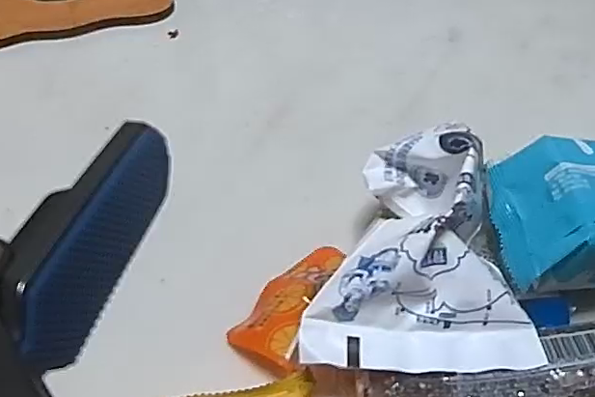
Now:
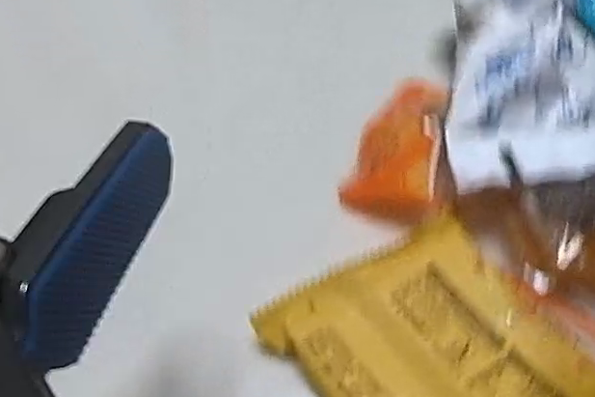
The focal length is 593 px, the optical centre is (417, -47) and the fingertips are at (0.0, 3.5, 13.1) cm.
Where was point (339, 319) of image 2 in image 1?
out of view
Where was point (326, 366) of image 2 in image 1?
out of view
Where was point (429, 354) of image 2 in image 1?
out of view
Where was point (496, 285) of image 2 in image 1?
out of view
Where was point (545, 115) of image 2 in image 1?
[405, 312]
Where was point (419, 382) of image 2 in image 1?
out of view
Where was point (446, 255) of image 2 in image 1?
out of view
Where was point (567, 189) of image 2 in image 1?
[403, 381]
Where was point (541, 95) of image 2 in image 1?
[402, 297]
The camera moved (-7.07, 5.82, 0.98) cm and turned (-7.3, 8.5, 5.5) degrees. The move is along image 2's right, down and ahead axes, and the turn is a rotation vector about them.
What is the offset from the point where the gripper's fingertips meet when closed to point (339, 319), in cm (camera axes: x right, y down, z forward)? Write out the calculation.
Match in image 1: out of view, so can't triangulate
Estimated depth ≈ 14.7 cm
Right of the camera ≈ -2.2 cm
Down from the camera ≈ 10.6 cm
Offset = (right, down, depth) - fingertips = (-2.2, 10.6, 14.7) - (0.0, 3.5, 13.1) = (-2.2, 7.1, 1.6) cm
Between the fingers? no
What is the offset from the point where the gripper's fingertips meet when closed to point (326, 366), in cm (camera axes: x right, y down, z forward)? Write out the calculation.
Match in image 1: out of view, so can't triangulate
Estimated depth ≈ 13.4 cm
Right of the camera ≈ -2.5 cm
Down from the camera ≈ 11.5 cm
Offset = (right, down, depth) - fingertips = (-2.5, 11.5, 13.4) - (0.0, 3.5, 13.1) = (-2.5, 8.0, 0.3) cm
Between the fingers? no
